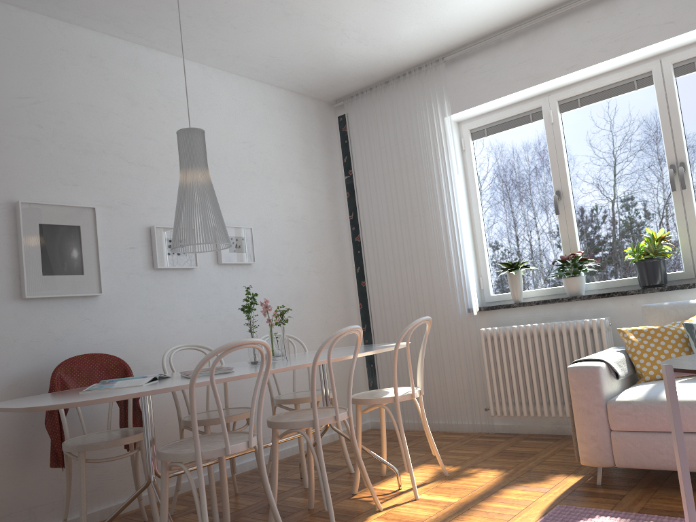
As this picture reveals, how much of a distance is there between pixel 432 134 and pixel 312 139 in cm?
108

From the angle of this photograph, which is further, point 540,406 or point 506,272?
point 506,272

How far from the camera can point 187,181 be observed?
2.88 meters

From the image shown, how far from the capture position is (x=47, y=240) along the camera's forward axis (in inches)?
130

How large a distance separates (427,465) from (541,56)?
2894 mm

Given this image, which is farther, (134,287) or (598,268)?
(598,268)

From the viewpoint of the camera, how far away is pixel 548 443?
395 centimetres

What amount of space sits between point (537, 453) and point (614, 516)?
48.1 inches

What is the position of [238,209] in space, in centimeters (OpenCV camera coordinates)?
(-81, -46, 444)

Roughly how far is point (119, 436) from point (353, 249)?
2.89 m

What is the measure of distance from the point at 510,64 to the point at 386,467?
2.95 metres

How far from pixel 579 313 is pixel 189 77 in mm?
3166

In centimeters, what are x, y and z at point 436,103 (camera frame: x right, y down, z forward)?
(69, -131, 471)

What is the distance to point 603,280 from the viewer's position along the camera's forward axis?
166 inches

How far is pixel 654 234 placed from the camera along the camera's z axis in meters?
3.83

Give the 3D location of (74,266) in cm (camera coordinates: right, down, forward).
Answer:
(-154, -3, 340)

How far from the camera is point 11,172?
10.7ft

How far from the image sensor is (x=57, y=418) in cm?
306

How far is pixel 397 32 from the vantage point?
4.23m

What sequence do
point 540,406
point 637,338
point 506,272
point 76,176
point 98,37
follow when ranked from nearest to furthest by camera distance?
1. point 637,338
2. point 76,176
3. point 98,37
4. point 540,406
5. point 506,272

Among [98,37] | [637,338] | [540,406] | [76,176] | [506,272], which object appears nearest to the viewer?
[637,338]

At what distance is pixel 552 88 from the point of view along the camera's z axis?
14.3ft

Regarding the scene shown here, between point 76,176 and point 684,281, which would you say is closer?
point 76,176
